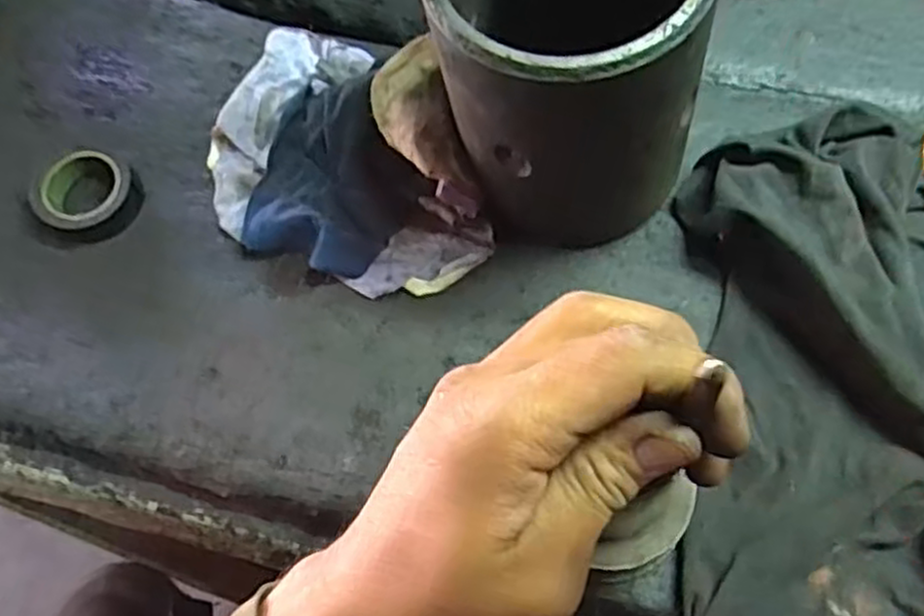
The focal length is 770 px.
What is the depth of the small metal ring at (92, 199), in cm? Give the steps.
Edges: (27, 195), (143, 195)
Actual size ≈ 5.9 cm
Apparent size = 143 - 27 = 116 px
Depth = focal length × actual size / apparent size = 770 × 5.9 / 116 = 39.2 cm
